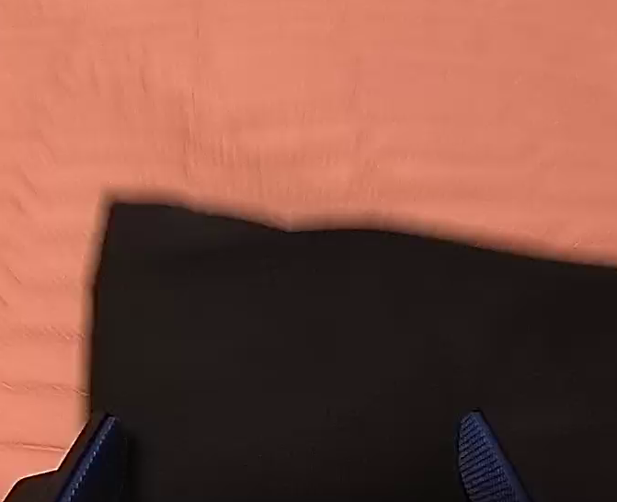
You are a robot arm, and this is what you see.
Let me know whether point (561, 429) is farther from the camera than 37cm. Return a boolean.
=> False
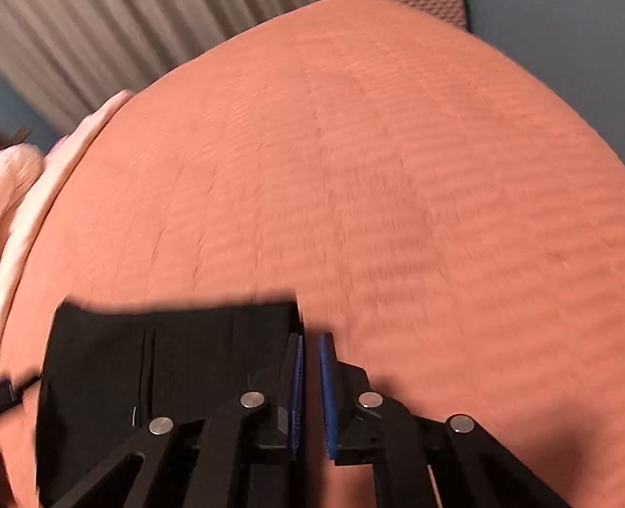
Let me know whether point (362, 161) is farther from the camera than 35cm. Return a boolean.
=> False
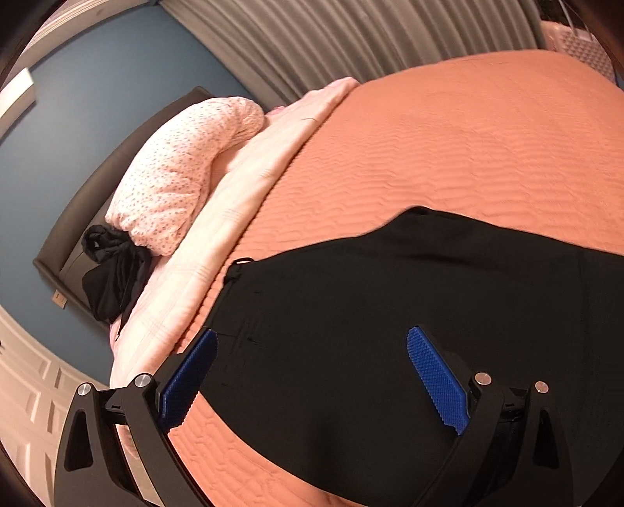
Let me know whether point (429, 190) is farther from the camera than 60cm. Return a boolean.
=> False
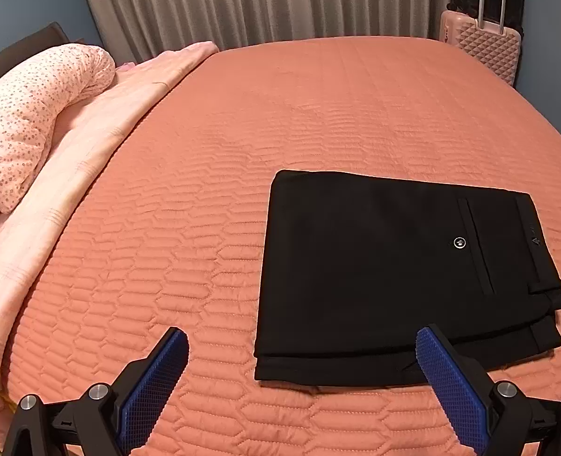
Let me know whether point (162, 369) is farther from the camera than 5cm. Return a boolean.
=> True
